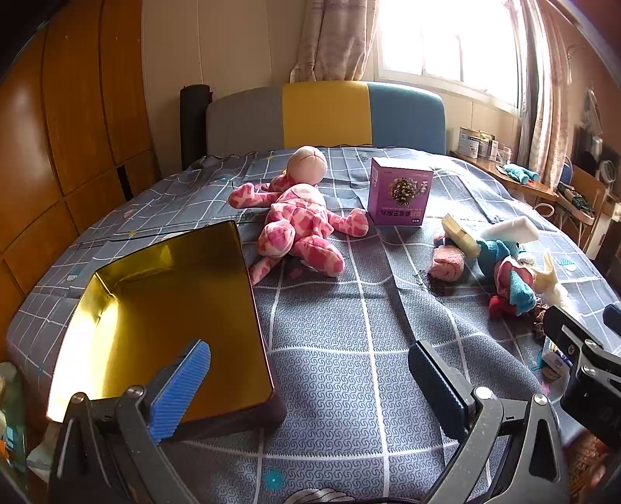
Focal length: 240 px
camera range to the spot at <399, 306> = 0.26 m
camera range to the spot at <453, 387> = 0.07 m
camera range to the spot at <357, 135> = 0.88 m
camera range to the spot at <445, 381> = 0.07 m
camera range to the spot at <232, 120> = 0.89 m
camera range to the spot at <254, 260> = 0.35 m
